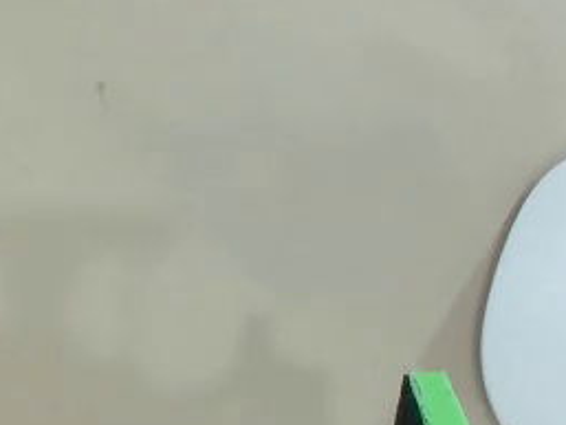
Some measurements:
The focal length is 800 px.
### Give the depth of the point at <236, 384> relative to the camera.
Roughly 26.1 centimeters

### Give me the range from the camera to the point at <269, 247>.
Roughly 26.9 centimeters

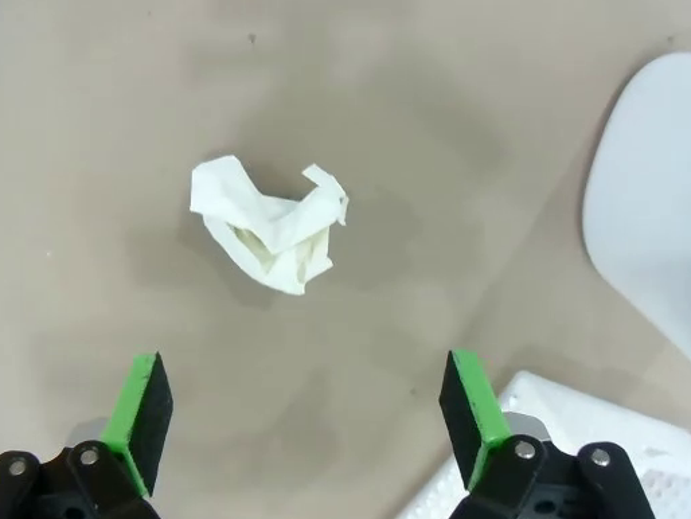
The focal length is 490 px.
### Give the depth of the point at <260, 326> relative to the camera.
Roughly 22.3 centimeters

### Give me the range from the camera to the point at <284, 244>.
Roughly 18.0 centimeters

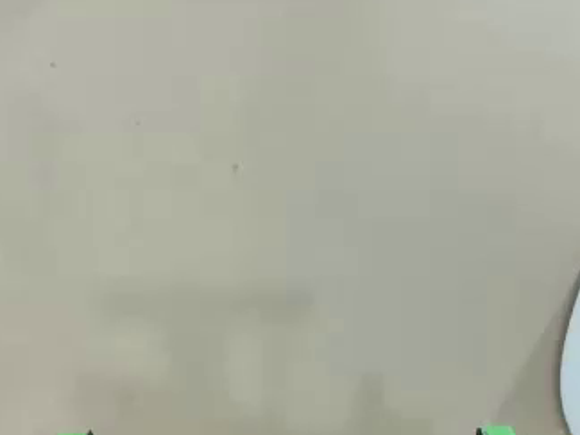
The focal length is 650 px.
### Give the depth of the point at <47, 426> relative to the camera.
Roughly 22.5 centimeters

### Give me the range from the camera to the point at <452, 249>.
Roughly 26.3 centimeters

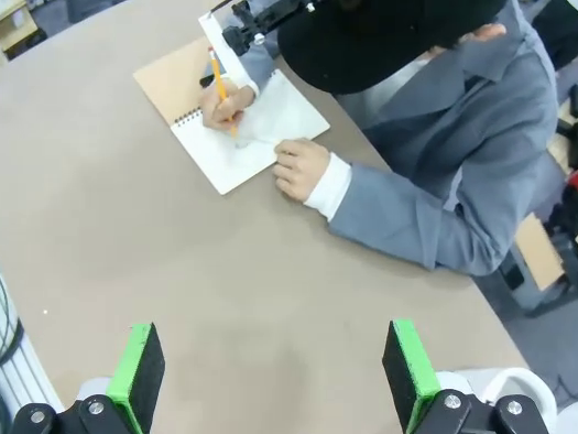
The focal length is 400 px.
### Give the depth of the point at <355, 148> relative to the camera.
Roughly 62.0 centimeters

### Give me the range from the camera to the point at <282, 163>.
Roughly 55.5 centimeters

